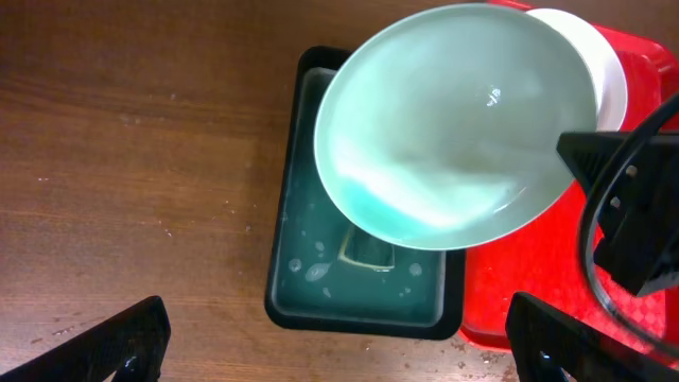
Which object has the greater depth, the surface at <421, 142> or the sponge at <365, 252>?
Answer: the sponge at <365, 252>
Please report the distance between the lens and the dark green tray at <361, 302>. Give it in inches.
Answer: about 13.5 inches
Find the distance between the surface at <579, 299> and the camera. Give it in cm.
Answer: about 38.9 centimeters
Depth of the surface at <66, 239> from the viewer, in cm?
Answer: about 30.9 centimeters
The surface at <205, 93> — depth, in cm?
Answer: about 35.4 centimeters
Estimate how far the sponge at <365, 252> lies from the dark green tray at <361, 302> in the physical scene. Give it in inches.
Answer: about 2.0 inches
